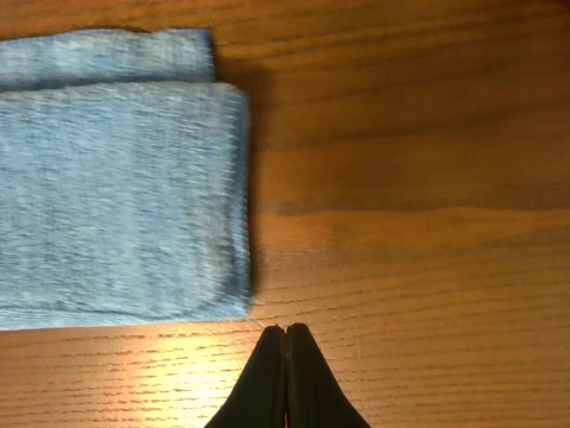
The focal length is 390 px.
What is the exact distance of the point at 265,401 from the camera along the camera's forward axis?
0.197 feet

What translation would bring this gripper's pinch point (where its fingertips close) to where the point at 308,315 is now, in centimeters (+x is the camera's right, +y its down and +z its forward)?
(1.1, 0.7, 6.1)

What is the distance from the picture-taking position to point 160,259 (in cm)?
15.2

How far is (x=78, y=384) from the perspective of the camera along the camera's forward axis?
16.7 cm

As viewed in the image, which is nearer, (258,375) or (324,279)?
(258,375)

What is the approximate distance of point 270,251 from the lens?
15.5 cm

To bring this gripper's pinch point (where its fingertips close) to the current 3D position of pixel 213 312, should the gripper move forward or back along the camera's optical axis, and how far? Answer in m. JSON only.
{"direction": "forward", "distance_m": 0.057}

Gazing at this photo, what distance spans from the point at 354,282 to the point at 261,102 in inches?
3.13

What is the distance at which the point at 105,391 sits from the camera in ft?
0.54

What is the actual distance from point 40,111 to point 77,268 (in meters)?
0.07

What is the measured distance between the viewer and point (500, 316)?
15.0 cm

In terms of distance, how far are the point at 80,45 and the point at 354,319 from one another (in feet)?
0.51

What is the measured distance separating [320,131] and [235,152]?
34 mm

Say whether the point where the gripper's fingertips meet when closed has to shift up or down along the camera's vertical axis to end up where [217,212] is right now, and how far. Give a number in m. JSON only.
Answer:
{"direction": "up", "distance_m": 0.035}

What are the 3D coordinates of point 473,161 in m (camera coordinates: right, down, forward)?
(0.071, -0.020, 0.146)

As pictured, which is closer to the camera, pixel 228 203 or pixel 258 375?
pixel 258 375

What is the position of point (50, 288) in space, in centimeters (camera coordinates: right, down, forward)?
(-9.8, 3.1, 15.9)

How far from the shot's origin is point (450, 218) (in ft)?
0.49

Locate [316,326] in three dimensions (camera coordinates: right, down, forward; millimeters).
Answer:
(13, 45, 156)

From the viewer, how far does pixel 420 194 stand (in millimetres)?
148

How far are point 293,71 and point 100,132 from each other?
79 millimetres

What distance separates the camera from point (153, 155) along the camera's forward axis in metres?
0.15

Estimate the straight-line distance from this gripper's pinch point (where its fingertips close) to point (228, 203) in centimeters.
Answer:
6.8
